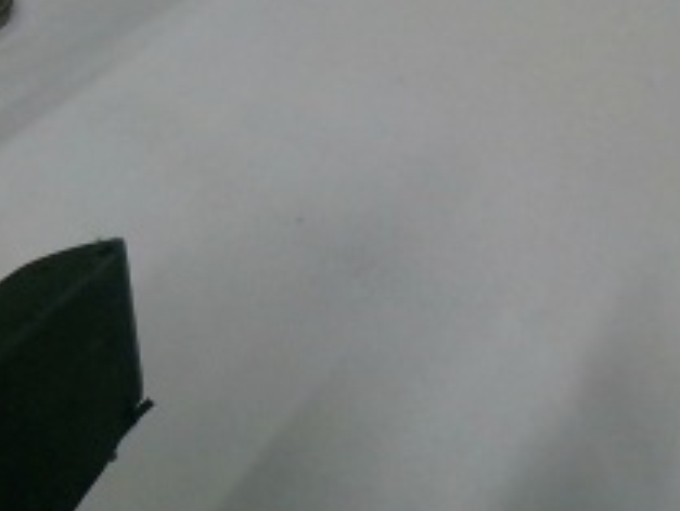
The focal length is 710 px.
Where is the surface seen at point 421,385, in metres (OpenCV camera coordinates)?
(0.016, 0.024, 0.134)

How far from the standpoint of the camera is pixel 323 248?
0.150 meters

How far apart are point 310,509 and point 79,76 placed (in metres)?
0.117

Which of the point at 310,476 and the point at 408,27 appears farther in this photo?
the point at 408,27

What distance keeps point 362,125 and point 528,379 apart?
0.238 feet

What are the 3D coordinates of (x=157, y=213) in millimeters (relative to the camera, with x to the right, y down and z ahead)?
(-38, -9, 154)

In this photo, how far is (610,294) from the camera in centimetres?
14.6

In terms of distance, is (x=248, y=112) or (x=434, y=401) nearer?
(x=434, y=401)

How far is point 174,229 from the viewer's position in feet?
0.498

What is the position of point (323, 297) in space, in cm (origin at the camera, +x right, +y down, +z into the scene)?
(-0.3, 0.8, 14.4)

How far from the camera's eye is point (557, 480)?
0.125 meters

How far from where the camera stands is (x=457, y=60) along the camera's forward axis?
7.29 inches

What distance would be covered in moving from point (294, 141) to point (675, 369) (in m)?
0.097

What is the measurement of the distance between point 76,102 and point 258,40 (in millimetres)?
47

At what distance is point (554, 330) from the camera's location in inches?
5.56

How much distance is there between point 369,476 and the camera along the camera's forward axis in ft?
0.408

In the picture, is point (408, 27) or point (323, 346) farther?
point (408, 27)

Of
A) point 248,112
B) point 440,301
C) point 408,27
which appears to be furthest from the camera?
point 408,27

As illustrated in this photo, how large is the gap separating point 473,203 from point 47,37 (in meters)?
0.115

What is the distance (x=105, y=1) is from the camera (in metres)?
0.192

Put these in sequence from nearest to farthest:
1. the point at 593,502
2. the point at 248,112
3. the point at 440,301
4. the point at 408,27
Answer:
the point at 593,502
the point at 440,301
the point at 248,112
the point at 408,27

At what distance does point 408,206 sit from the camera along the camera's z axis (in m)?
0.157
